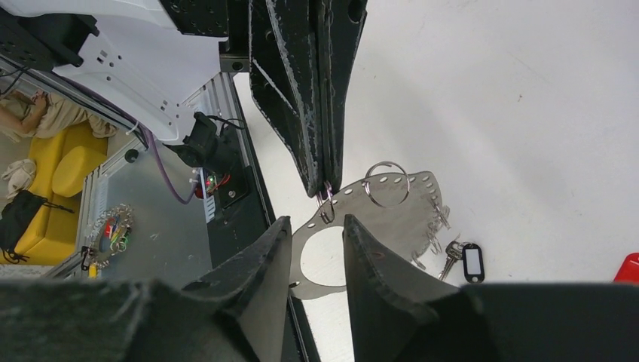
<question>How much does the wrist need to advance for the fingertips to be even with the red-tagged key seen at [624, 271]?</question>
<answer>5.5 cm</answer>
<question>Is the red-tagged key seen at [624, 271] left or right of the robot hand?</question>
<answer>right</answer>
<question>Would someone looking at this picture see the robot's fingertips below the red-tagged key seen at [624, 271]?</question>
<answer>no</answer>
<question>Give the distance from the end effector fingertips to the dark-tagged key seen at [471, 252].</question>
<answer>31.0 cm</answer>
